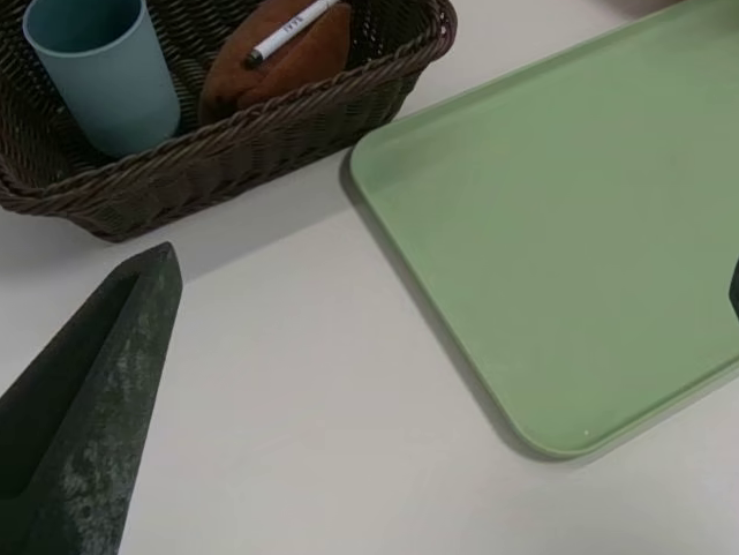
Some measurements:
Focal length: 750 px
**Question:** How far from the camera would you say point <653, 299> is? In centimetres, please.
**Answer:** 46

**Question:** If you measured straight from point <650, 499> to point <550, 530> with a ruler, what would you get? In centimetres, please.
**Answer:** 6

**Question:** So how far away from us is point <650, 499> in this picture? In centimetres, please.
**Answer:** 40

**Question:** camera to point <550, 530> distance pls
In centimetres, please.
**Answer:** 40

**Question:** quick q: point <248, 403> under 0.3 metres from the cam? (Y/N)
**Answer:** N

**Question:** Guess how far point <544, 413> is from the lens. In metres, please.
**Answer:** 0.43

